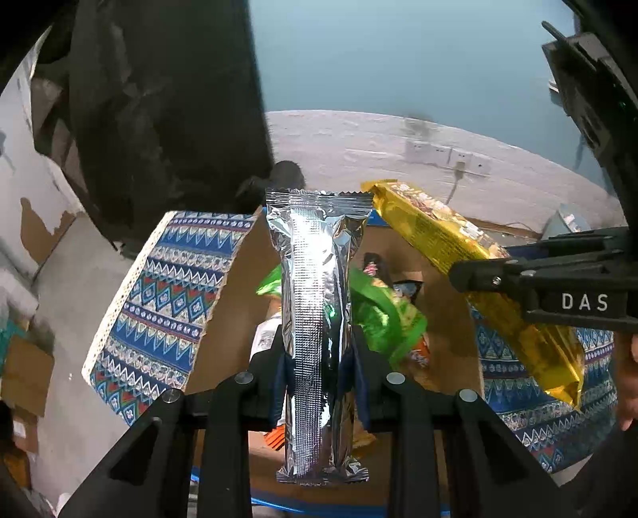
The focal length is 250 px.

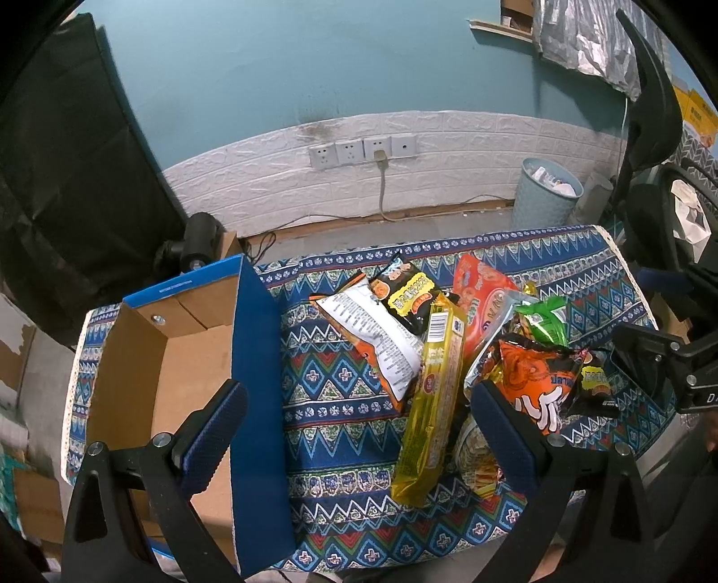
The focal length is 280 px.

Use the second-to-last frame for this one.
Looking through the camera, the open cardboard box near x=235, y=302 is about 0.24 meters away.
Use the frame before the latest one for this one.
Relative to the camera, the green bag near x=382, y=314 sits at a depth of 0.16 meters.
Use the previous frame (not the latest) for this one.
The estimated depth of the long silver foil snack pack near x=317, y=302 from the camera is 0.09 meters.
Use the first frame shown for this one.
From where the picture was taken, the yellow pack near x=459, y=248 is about 0.13 meters away.
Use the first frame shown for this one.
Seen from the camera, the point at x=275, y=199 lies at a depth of 0.10 meters.
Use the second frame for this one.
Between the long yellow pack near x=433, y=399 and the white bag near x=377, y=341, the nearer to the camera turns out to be the long yellow pack.
